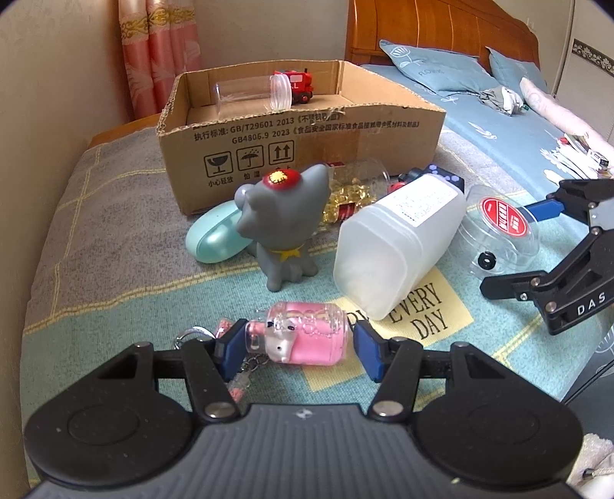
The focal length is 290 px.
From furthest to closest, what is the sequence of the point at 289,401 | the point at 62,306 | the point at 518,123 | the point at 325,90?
1. the point at 518,123
2. the point at 325,90
3. the point at 62,306
4. the point at 289,401

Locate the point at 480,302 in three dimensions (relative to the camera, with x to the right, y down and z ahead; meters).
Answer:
(0.129, 0.033, 0.179)

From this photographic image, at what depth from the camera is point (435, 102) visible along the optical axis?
2.684ft

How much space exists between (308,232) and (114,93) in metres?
0.66

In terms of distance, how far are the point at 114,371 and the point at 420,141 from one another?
28.1cm

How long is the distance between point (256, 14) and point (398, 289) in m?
1.41

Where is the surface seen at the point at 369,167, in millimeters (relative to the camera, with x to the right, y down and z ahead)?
(50, -69, 208)

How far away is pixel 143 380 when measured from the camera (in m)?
0.07

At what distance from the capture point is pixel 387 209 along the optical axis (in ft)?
0.46

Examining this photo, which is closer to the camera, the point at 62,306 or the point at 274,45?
the point at 62,306

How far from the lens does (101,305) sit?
167 millimetres

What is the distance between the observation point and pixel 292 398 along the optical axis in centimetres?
13.9

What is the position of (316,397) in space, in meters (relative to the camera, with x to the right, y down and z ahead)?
(0.007, 0.074, 0.139)

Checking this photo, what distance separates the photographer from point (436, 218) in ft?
0.47

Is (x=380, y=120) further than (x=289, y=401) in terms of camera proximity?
Yes

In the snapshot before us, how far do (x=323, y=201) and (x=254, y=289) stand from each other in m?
0.07

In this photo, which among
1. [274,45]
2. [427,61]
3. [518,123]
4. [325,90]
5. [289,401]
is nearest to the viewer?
[289,401]

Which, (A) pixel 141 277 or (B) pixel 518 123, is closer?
(A) pixel 141 277

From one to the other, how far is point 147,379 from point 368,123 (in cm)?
22.4

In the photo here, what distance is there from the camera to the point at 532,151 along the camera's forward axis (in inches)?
25.48

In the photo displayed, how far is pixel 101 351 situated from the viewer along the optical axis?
145mm

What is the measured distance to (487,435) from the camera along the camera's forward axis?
0.04 metres

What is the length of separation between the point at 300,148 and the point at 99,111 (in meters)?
0.49
